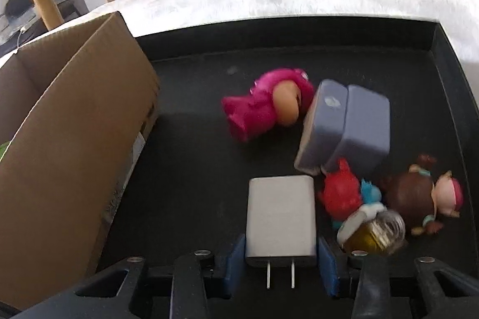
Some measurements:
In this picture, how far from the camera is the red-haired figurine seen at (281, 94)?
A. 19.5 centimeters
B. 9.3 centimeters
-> A. 19.5 centimeters
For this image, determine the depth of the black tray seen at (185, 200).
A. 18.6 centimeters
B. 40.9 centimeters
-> A. 18.6 centimeters
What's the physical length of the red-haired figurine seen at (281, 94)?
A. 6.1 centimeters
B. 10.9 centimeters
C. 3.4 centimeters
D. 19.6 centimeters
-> A. 6.1 centimeters
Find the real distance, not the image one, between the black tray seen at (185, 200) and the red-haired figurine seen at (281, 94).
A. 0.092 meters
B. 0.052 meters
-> A. 0.092 meters
